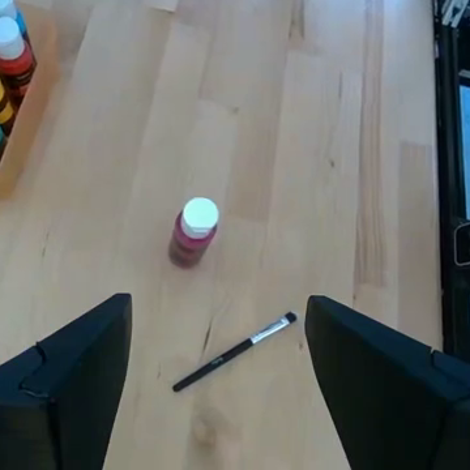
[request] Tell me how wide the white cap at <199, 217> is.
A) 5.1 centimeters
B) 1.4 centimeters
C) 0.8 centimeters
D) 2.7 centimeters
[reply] D
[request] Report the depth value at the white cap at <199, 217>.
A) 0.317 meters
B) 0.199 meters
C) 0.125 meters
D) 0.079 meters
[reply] A
